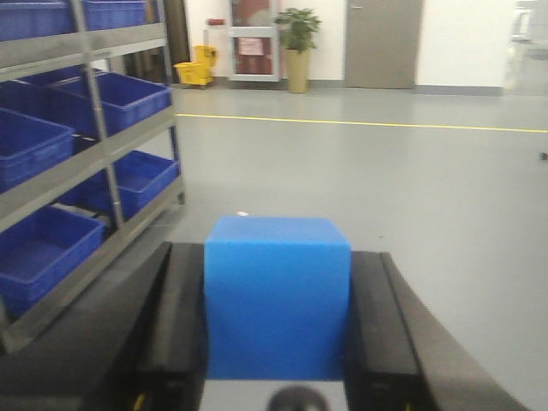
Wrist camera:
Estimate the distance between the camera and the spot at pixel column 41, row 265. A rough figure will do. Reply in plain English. I'd say 1.5 meters.
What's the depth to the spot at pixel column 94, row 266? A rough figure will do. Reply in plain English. The depth is 1.6 meters.
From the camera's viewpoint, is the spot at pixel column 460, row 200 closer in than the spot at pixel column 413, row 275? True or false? false
